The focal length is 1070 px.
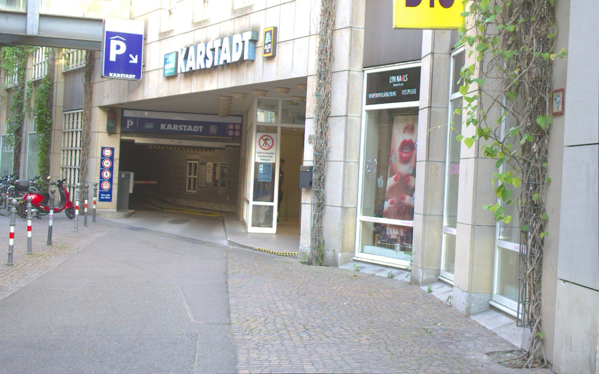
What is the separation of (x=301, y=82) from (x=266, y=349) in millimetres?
11155

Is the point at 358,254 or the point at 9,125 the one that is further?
the point at 9,125

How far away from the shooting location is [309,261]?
60.3 feet

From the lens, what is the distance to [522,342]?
33.1ft

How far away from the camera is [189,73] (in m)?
24.5

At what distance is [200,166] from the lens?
1539 inches

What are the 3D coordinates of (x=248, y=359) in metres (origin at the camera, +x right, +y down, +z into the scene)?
(-0.40, 1.44, 8.77)

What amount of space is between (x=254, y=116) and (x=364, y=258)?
40.9 ft

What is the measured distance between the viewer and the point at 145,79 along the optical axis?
2734 centimetres

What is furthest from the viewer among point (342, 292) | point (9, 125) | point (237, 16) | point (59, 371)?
point (9, 125)

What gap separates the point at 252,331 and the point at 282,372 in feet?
7.36

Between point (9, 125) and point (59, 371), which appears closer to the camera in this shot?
point (59, 371)

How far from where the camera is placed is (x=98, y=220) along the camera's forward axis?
2908 cm

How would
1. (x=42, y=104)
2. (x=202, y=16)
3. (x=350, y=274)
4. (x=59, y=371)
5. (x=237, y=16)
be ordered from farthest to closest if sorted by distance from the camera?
(x=42, y=104) > (x=202, y=16) > (x=237, y=16) > (x=350, y=274) > (x=59, y=371)

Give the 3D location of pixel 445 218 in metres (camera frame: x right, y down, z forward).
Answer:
(2.06, 0.49, 14.81)

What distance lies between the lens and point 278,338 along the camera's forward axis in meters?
9.84

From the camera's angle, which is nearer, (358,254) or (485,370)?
(485,370)

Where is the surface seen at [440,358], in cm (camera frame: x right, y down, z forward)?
(122, 149, 914)

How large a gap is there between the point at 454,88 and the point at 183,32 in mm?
12004

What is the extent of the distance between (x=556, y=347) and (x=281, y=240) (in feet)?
44.9

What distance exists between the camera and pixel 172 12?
26646mm

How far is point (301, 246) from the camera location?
20927mm

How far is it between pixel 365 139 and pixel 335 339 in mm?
7968
